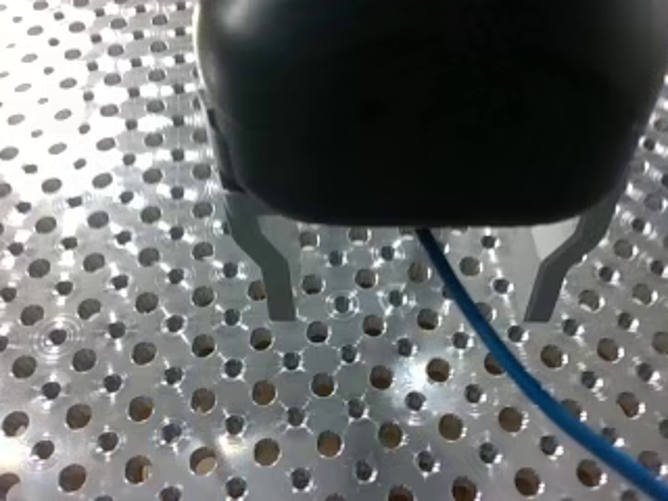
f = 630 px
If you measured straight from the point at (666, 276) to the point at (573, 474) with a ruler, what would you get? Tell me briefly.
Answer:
Estimated: 88 mm.
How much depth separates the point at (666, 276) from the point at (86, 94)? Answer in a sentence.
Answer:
That's about 60 mm.
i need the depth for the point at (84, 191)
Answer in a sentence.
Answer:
That's 262 mm.
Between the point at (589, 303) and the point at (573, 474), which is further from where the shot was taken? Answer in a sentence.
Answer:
I'd go with the point at (589, 303).
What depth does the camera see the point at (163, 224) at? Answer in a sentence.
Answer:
Its depth is about 252 mm.
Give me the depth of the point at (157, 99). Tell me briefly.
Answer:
290 mm.
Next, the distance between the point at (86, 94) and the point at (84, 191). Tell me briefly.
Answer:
Just about 56 mm.
